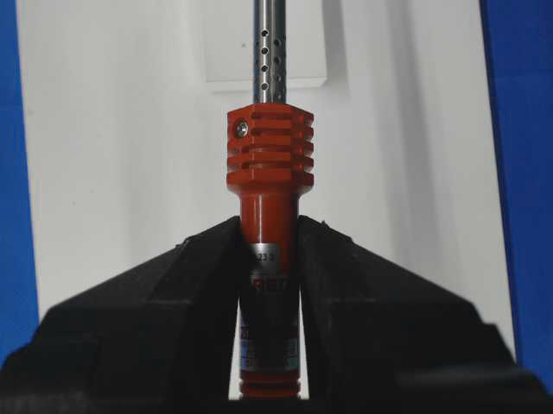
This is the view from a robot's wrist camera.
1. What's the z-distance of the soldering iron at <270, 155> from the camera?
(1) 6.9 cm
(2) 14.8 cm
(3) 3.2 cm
2
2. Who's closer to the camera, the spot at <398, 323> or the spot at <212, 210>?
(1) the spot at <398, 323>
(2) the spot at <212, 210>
1
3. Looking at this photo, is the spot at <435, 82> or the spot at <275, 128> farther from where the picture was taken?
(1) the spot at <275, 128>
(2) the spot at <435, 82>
2
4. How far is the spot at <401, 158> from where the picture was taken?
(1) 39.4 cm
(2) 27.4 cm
2
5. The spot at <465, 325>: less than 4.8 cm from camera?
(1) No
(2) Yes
1
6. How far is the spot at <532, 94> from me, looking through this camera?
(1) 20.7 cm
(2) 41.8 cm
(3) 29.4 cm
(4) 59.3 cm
3
